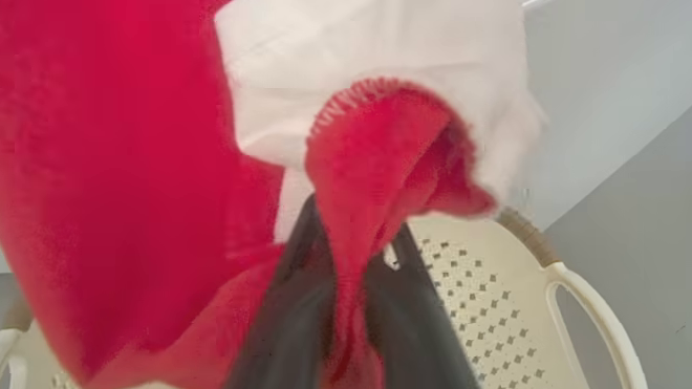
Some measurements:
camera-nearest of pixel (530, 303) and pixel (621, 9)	pixel (621, 9)
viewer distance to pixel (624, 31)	22.3 cm
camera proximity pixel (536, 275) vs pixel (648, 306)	pixel (536, 275)
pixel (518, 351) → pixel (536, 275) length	4.8 cm
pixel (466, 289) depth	32.1 cm
